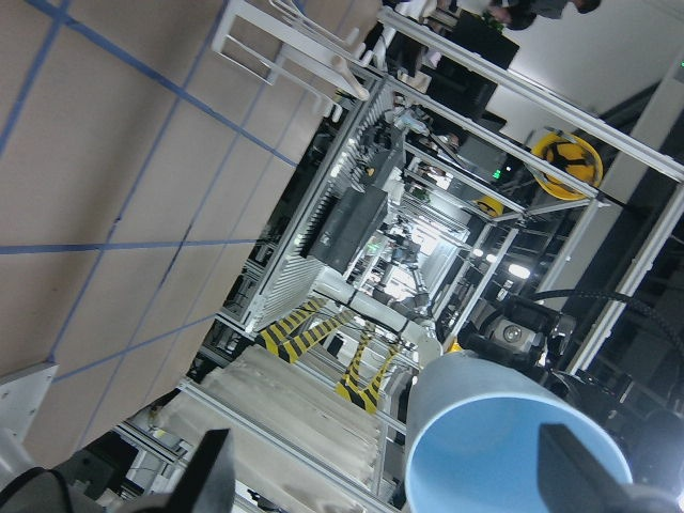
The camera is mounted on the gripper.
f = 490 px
### I want to know how far the spot at pixel (13,271) is from the camera. Answer in inches. Format: JSON
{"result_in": 20.2}

### Please tell me the depth of the spot at pixel (170,238) as seen from the camera. Answer in inches. Format: JSON
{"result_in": 30.2}

### Of the spot at pixel (530,337) and the spot at pixel (552,464), which one is farther from the camera? Format: JSON
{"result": "spot at pixel (530,337)"}

### Report the point-to-point distance between the spot at pixel (233,155) and the spot at pixel (552,464). Answer in inches. Format: JSON
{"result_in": 28.9}

